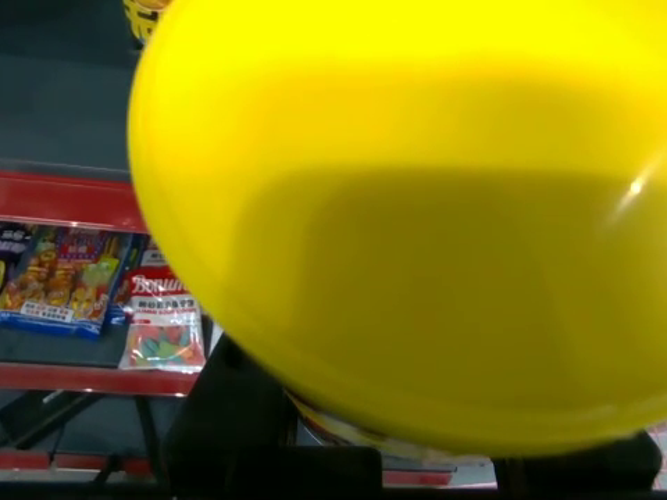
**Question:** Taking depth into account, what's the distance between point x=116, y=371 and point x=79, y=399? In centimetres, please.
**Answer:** 41.9 cm

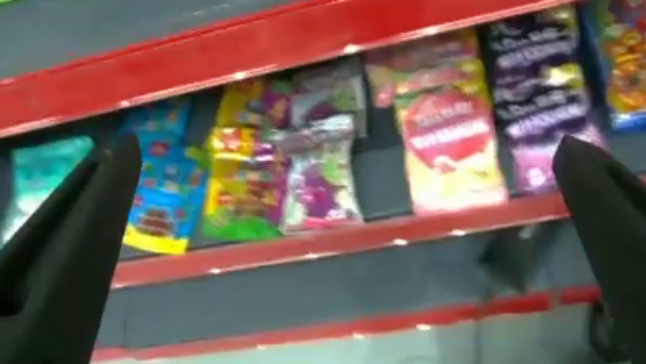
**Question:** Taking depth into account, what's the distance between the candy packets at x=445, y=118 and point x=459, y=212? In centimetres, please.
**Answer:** 12.0 cm

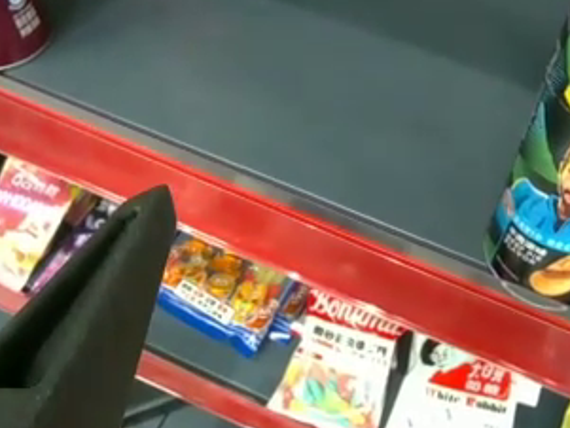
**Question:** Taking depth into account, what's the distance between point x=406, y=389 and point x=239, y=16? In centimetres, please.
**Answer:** 43.1 cm

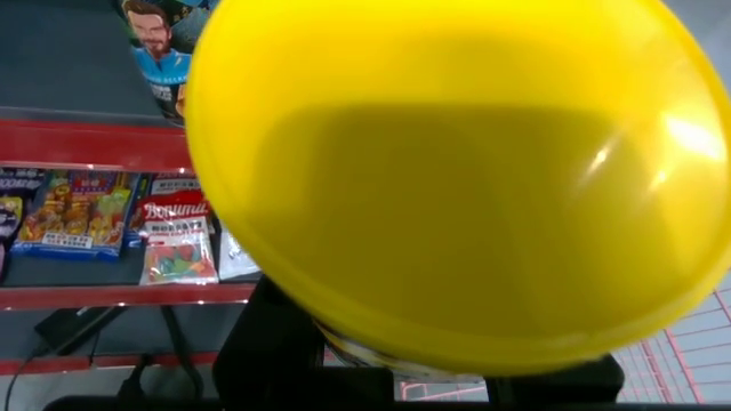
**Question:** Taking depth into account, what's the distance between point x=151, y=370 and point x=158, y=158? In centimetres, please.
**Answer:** 87.5 cm

